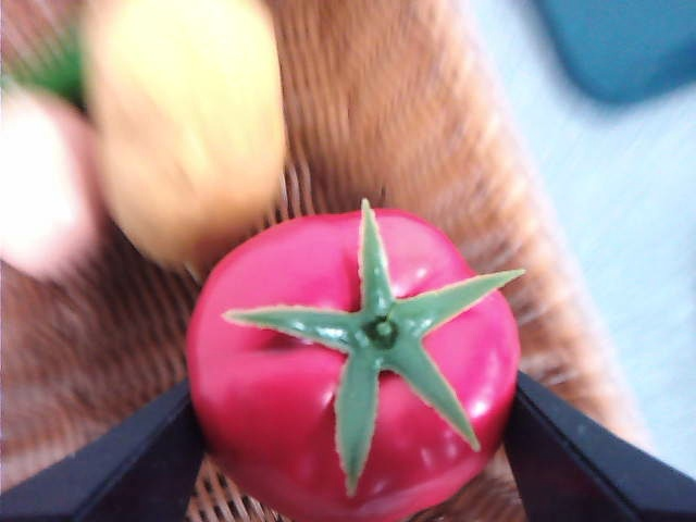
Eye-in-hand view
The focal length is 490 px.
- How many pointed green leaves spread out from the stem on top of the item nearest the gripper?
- Five
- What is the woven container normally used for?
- Holding or carrying things
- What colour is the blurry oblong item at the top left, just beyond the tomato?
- Yellow-orange
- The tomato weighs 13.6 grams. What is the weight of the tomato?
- 13.6 grams
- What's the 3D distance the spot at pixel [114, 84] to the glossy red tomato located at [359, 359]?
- roughly 107 millimeters
